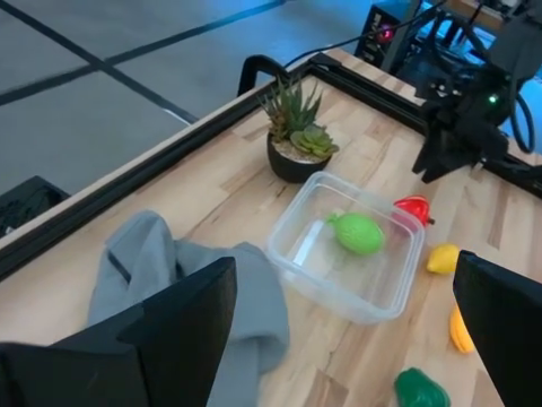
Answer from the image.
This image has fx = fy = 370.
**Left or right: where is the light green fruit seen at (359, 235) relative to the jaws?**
Right

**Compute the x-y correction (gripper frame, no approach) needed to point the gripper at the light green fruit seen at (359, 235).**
Right: 5.5 centimeters; down: 14.5 centimeters

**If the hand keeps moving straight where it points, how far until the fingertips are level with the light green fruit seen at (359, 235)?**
Approximately 34.6 centimeters

